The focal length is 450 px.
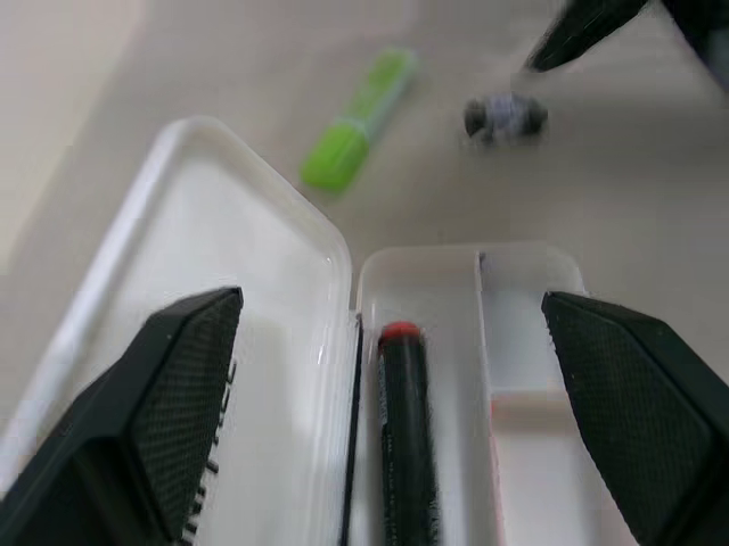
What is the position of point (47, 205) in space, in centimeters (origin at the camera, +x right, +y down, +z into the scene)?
(-21.0, -4.6, 29.8)

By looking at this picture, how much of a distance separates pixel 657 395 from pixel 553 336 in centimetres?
3.6

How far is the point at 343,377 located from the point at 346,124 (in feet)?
0.540

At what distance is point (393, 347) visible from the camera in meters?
0.177

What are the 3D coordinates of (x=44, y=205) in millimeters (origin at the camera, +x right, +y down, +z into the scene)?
(-212, -46, 298)

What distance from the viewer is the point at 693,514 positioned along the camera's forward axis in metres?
0.060

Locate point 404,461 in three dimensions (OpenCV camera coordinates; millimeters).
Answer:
(15, 63, 152)

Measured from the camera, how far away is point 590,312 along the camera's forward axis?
8.4 cm

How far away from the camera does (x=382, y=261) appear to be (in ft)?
0.672

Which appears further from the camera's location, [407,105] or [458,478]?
[407,105]

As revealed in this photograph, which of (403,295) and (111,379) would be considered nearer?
(111,379)

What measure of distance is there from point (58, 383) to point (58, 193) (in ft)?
0.854

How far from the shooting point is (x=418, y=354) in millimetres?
175

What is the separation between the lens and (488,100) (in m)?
0.266

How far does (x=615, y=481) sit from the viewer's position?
0.074m

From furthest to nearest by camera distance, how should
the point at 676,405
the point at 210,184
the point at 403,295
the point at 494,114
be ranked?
1. the point at 494,114
2. the point at 403,295
3. the point at 210,184
4. the point at 676,405

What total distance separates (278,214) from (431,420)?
10.0cm

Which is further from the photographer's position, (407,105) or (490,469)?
(407,105)

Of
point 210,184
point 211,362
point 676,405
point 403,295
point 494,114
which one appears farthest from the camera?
point 494,114

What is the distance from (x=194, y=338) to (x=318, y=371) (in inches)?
4.15

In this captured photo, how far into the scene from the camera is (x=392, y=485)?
0.488 feet

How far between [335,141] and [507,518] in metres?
0.209

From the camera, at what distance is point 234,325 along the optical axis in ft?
0.329
